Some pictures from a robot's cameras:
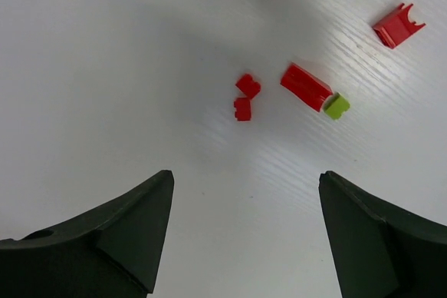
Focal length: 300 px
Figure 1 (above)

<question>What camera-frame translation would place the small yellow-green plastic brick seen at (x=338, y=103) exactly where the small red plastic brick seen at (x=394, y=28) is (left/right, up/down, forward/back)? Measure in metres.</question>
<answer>right 0.026, up 0.043, back 0.029</answer>
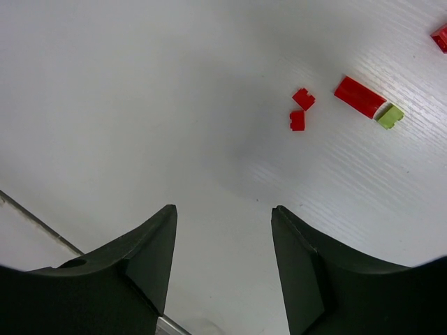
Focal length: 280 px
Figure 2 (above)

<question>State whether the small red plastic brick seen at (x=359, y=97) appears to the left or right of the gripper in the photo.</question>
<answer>right</answer>
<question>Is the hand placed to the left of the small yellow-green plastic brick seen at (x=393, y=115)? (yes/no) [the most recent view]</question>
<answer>yes</answer>
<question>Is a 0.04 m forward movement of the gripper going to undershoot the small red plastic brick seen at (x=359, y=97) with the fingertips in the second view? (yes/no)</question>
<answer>yes</answer>
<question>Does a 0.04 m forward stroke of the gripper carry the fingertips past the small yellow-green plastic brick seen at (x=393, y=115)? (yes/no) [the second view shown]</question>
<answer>no</answer>
